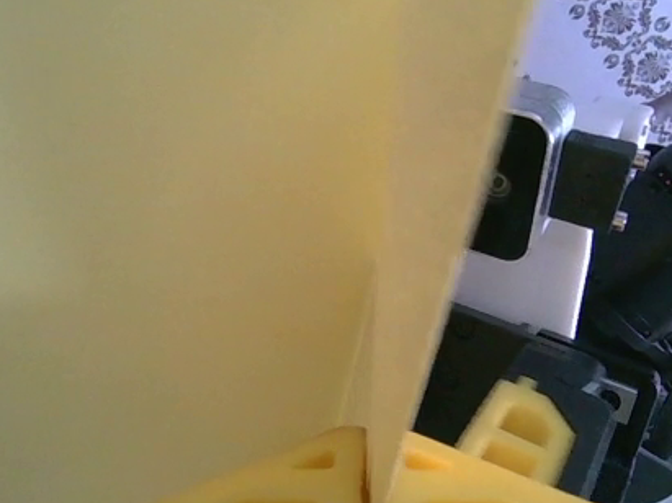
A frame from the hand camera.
From the camera's viewpoint, the closer of pixel (538,451) and pixel (468,342) is pixel (538,451).
The camera sees pixel (350,464) at a depth of 7.9 cm.
The depth of pixel (293,327) is 16.4 cm.
A straight line from pixel (468,342) to pixel (538,451) would be 4.5 cm long.
In camera coordinates, pixel (334,400) has a depth of 17.3 cm.
Pixel (535,172) has a depth from the camera of 15.6 cm.
Seen from the camera, pixel (546,196) lies at a depth of 16.3 cm.
